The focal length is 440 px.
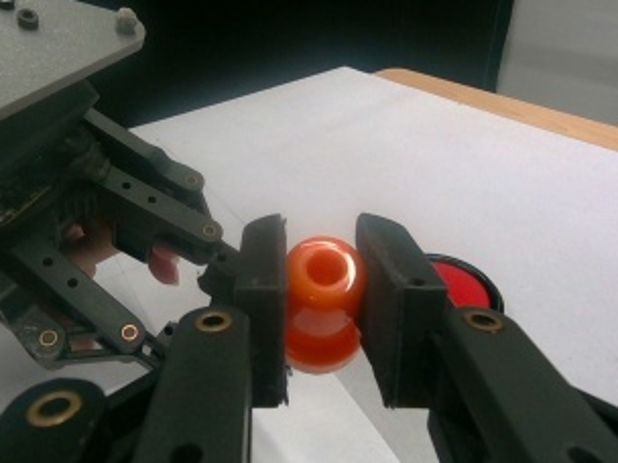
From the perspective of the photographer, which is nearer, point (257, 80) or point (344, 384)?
point (344, 384)

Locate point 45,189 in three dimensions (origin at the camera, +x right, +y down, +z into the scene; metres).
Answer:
(-0.081, -0.013, 0.130)

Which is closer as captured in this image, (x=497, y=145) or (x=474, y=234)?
(x=474, y=234)

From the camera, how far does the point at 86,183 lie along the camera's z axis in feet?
0.463

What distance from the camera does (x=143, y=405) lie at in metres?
0.065

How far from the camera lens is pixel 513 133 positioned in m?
0.422

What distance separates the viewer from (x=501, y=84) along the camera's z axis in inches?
68.01

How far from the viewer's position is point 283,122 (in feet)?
1.556

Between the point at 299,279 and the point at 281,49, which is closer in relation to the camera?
the point at 299,279

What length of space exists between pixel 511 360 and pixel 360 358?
168 millimetres

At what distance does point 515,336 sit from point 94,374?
0.217 meters

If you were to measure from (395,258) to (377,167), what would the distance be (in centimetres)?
30.9

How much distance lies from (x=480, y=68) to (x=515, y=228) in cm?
146.6

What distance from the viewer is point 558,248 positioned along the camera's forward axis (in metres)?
0.285

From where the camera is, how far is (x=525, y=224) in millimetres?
308

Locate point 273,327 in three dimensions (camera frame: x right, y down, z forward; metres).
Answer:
(-0.006, 0.016, 0.075)

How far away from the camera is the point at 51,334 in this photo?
0.399 feet

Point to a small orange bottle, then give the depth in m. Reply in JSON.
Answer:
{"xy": [324, 297], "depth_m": 0.091}
